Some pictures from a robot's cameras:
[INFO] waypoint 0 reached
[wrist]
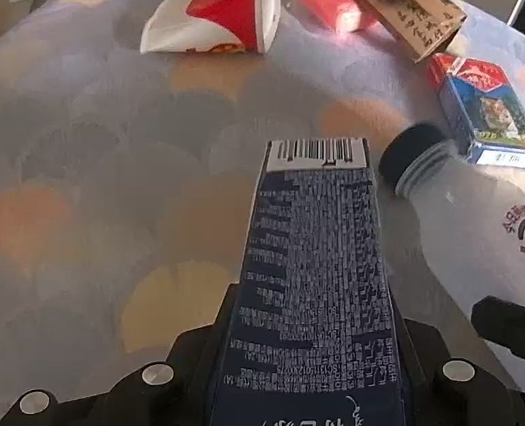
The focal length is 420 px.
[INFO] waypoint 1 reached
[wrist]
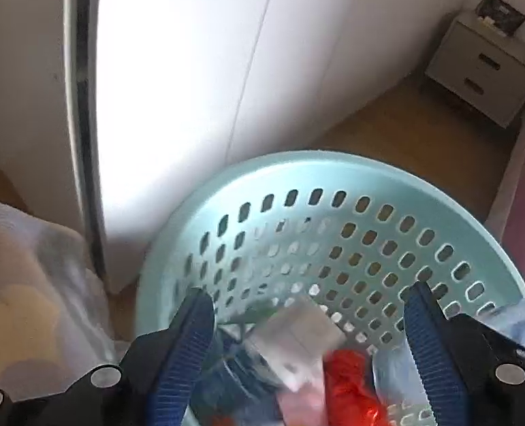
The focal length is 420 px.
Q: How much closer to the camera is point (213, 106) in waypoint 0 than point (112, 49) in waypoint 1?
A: 21.5 centimetres
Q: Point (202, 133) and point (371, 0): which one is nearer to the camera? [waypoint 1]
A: point (202, 133)
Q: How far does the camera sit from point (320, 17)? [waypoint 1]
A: 81.9 centimetres
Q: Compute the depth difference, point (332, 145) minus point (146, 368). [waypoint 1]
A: 131.6 centimetres
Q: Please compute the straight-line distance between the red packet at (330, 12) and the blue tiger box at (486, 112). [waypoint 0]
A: 12.9 centimetres
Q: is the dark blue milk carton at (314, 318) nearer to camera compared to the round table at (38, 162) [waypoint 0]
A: yes
